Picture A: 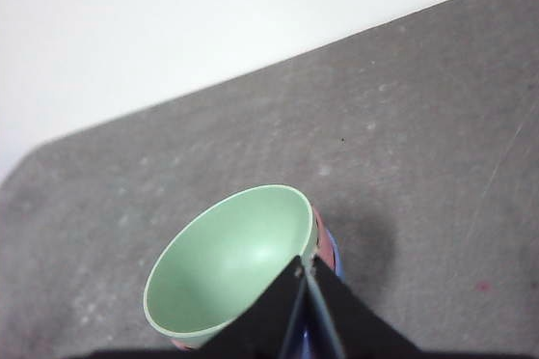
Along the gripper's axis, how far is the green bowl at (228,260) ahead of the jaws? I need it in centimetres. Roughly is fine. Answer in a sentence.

The along-axis distance from the fingertips to the green bowl at (228,260) works out to 22 centimetres.

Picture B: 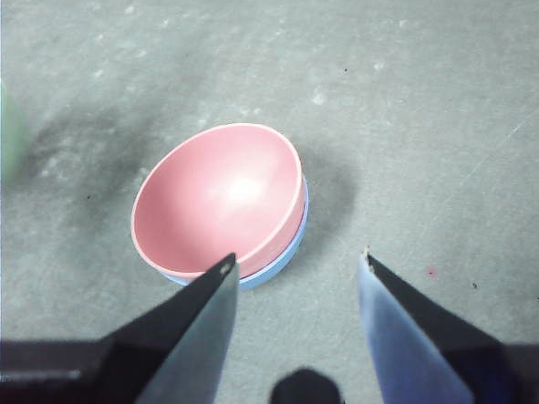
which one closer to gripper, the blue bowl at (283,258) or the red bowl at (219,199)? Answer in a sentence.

Out of the blue bowl at (283,258) and the red bowl at (219,199), the TCP is closer to the blue bowl.

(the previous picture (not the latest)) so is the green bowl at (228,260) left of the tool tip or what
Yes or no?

Yes

